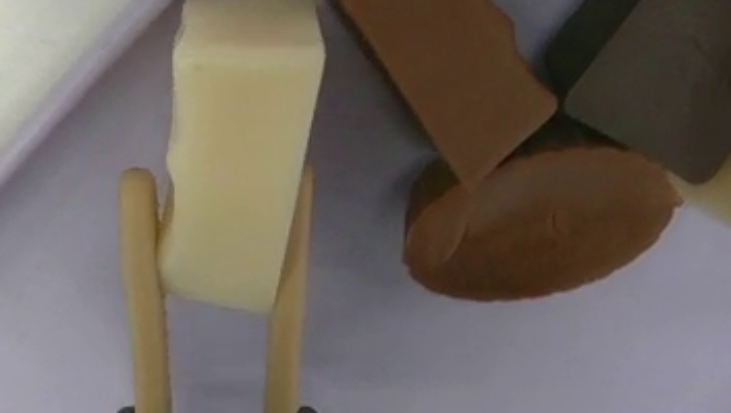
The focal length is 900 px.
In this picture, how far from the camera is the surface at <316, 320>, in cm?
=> 15.0
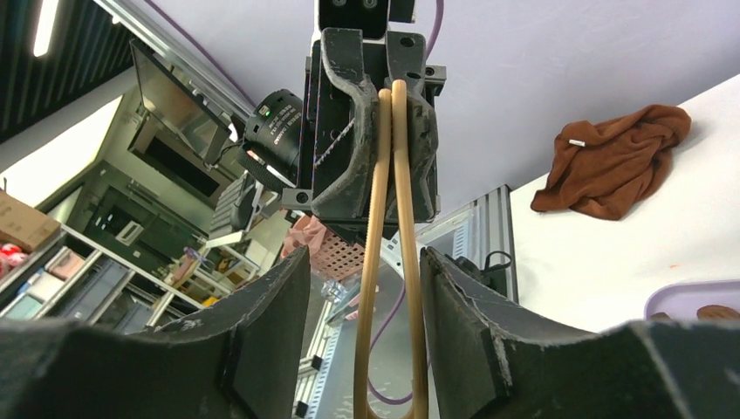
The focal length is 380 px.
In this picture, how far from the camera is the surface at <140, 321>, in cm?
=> 337.5
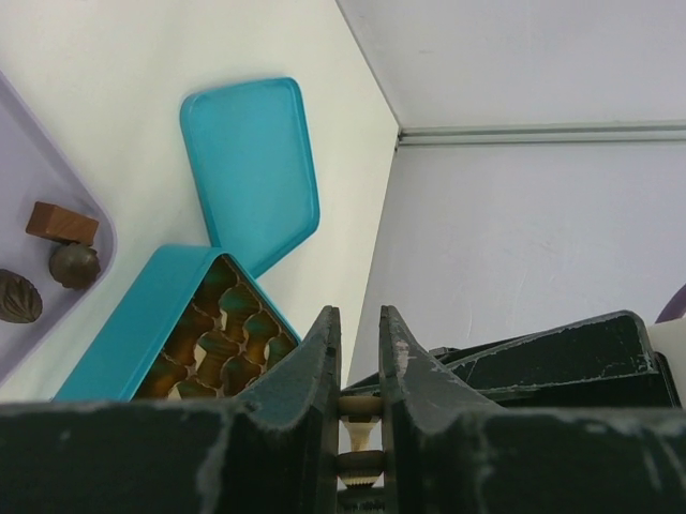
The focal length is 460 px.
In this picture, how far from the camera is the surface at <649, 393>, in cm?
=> 14.1
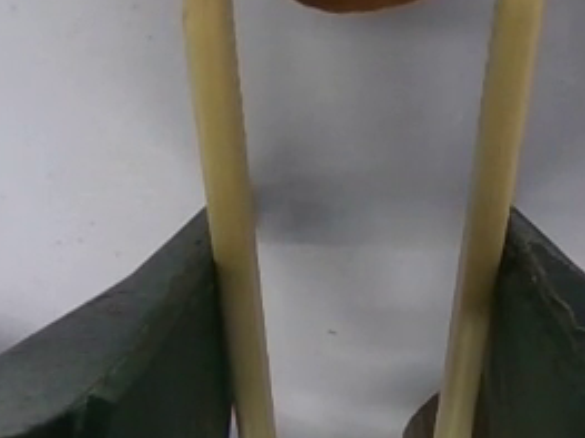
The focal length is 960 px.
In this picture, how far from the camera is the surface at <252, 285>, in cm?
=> 13.4
